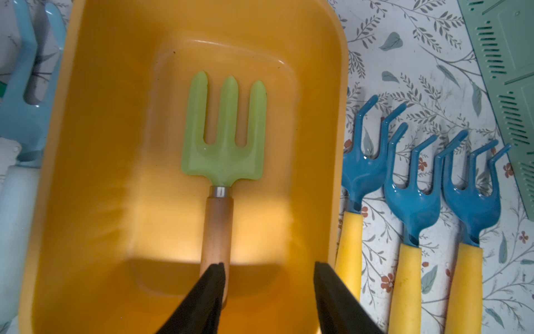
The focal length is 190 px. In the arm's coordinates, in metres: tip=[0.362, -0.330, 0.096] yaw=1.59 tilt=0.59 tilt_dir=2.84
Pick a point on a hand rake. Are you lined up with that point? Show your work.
Hand rake: at (225, 150)
Going straight down, the gripper lands at: (249, 233)
Offset right in the picture: about -0.022 m
Offset up in the picture: about 0.070 m
Picture right, in the arm's axes = (cos(yaw), sin(yaw)) = (cos(1.59), sin(1.59)) = (-0.019, 1.000)
Picture up, in the arm's axes = (-sin(yaw), cos(yaw)) = (-1.000, -0.019)
Move = offset right * picture right + offset up * picture up = -0.022 * (-0.019, 1.000) + 0.070 * (-1.000, -0.019) = (-0.070, -0.023) m
New position = tip + move = (0.362, -0.330) + (-0.070, -0.023) = (0.292, -0.353) m
Length of the move = sqrt((-0.070)^2 + (-0.023)^2) = 0.074 m
Lined up (within 0.02 m)? 0.074 >= 0.02, so no
